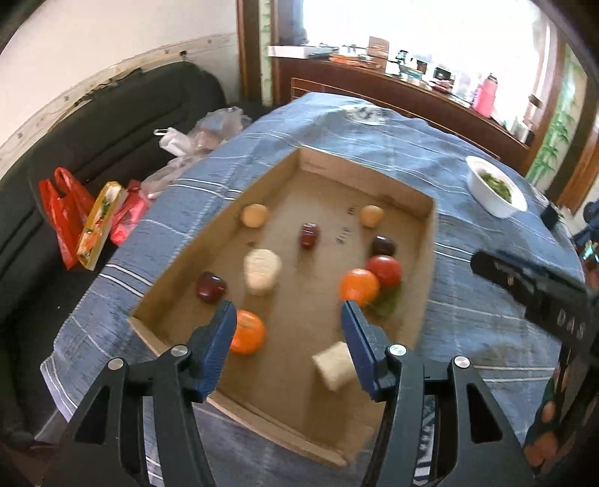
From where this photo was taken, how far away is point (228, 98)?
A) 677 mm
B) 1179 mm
B) 1179 mm
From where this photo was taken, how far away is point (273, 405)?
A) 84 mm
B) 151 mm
B) 151 mm
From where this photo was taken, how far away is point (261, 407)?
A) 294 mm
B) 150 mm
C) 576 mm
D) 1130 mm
B) 150 mm
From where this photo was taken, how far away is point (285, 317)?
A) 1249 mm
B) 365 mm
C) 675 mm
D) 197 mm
D) 197 mm
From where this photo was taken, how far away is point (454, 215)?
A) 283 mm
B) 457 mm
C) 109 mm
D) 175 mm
A) 283 mm
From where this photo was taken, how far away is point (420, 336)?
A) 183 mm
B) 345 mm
A) 183 mm
